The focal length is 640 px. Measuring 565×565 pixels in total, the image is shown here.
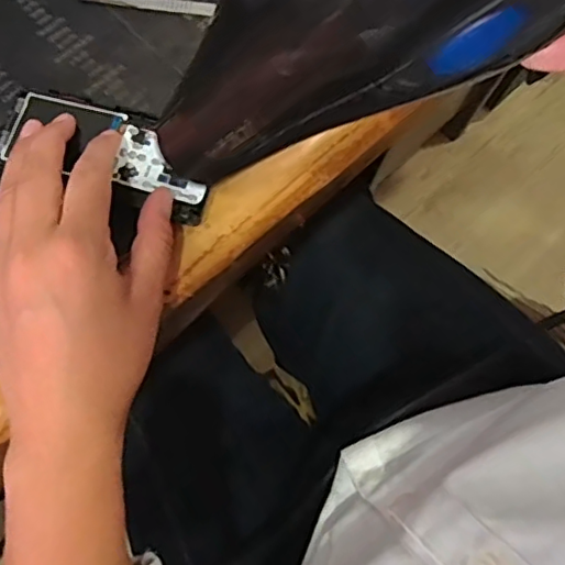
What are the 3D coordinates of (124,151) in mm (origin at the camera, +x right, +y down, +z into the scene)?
(-89, -74, 343)

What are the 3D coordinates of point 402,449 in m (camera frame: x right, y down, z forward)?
(0.063, 0.087, 0.388)

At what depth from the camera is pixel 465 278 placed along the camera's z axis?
0.624 metres

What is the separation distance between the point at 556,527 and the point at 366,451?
0.510ft

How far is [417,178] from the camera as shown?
1.193 meters

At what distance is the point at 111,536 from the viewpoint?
11.44 inches

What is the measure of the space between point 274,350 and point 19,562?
42.0cm

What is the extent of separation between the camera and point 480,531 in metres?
0.256

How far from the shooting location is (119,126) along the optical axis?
1.132ft

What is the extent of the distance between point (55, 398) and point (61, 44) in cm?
21.7

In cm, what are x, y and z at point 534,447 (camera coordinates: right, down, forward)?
(9.4, 5.9, 27.6)

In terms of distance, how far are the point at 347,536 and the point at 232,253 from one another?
5.96 inches

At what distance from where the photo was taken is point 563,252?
121.1cm

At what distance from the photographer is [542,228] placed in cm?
120.4

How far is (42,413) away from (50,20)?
0.241m

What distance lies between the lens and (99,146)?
0.315 m

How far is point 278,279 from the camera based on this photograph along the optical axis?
0.654 meters

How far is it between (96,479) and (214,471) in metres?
0.259
